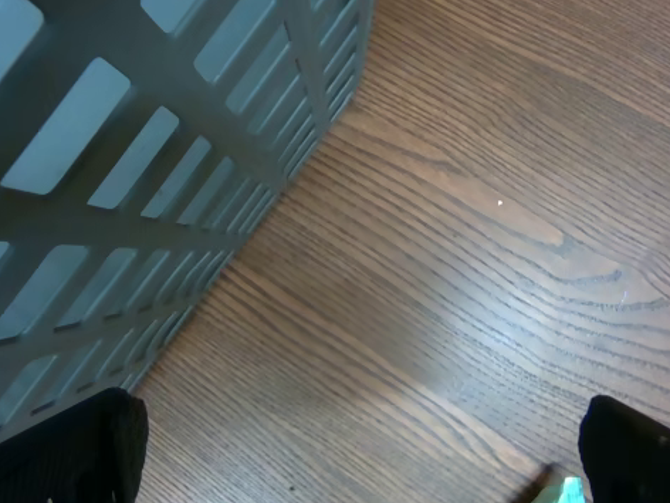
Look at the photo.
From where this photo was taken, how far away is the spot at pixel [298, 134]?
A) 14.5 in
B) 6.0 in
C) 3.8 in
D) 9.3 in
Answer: D) 9.3 in
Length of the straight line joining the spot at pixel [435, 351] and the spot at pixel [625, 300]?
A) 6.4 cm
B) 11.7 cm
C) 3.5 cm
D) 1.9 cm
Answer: B) 11.7 cm
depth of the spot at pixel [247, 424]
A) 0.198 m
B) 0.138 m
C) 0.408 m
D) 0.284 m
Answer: D) 0.284 m
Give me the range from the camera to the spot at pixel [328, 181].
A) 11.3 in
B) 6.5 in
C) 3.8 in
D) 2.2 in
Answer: A) 11.3 in
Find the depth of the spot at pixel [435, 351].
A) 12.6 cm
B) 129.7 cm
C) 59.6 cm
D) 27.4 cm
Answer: D) 27.4 cm
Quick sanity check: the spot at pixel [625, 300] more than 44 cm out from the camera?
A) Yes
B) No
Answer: B) No
